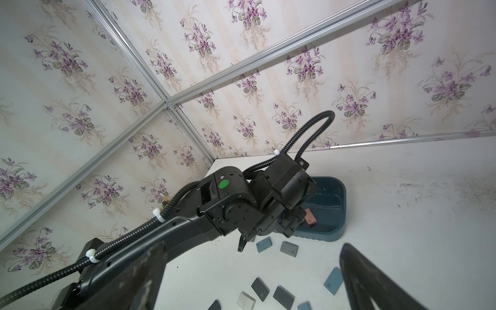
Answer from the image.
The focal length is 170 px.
Operator: In the camera view, which side of the grey eraser at (288, 248), left or right, faces away from the gripper?
Robot: Right
Operator: If the picture stays fixed, which way must the frame move to put the blue eraser at (334, 279) in the centre, right or left?
Robot: Right
Operator: In a right-to-left scan of the image, is the blue eraser at (334, 279) met before or after the midpoint?
Robot: Before
